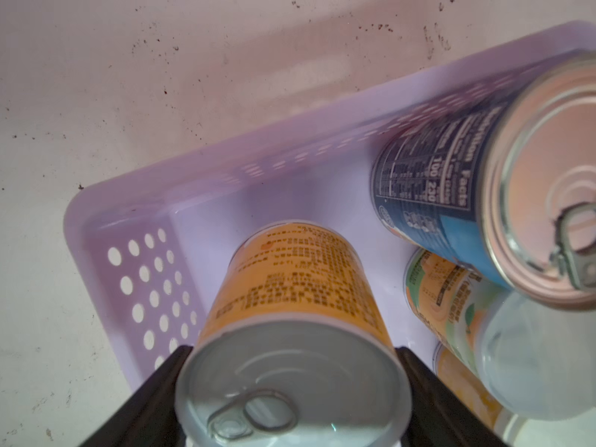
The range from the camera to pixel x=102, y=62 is 6.6 inches.
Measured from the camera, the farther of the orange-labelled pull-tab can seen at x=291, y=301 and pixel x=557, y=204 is pixel x=557, y=204.
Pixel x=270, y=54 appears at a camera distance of 7.0 inches.
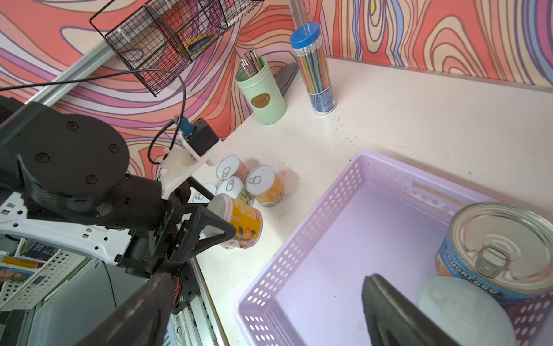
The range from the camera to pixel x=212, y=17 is 21.7 inches.
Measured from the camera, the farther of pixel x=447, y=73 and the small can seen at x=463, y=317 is pixel x=447, y=73.
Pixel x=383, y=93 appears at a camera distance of 21.7 inches.
